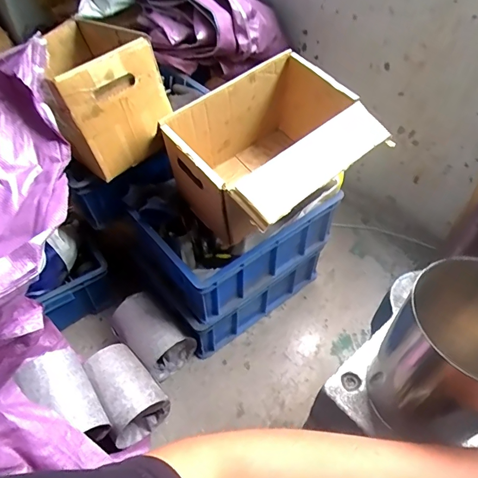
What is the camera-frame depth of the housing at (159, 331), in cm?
90.7
